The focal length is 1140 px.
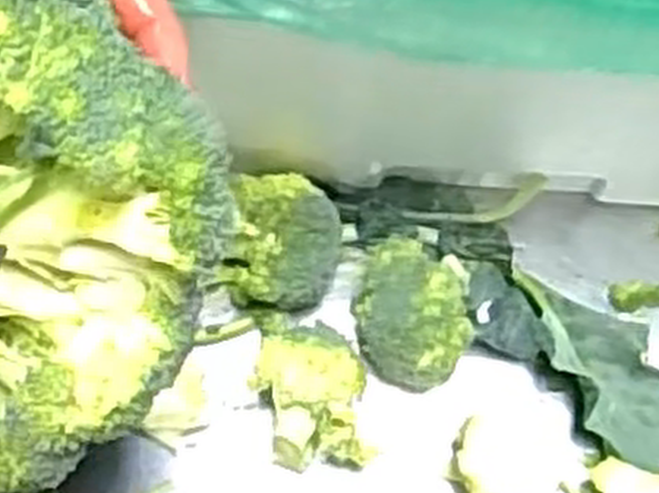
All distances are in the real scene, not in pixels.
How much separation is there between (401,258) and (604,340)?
0.105m

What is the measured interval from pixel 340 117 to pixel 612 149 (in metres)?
0.120

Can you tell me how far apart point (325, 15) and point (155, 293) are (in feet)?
0.403

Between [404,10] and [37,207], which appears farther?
[404,10]

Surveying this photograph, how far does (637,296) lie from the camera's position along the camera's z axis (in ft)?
1.783

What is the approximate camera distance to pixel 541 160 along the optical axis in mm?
518

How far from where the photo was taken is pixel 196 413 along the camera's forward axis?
1.685ft

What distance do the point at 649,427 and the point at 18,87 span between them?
0.355 m

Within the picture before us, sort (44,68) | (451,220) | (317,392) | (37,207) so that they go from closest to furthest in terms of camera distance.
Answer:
1. (44,68)
2. (37,207)
3. (317,392)
4. (451,220)

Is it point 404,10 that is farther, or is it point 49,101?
point 404,10

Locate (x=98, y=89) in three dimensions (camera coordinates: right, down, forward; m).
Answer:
(-0.051, -0.035, 0.253)

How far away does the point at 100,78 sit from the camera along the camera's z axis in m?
0.254

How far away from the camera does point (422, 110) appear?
0.502 metres

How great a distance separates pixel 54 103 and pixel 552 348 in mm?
314

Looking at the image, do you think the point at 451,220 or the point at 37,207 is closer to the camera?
the point at 37,207

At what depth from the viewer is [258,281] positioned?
49.8 centimetres

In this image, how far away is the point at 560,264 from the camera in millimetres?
555

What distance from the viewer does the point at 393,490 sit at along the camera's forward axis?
1.691ft

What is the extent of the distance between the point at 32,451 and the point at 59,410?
0.041 ft

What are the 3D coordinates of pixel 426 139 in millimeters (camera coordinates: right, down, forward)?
(43, -47, 514)

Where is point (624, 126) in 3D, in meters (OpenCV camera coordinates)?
(0.125, -0.051, 0.498)

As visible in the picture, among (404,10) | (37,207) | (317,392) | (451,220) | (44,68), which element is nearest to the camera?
(44,68)

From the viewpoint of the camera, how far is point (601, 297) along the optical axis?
21.48 inches
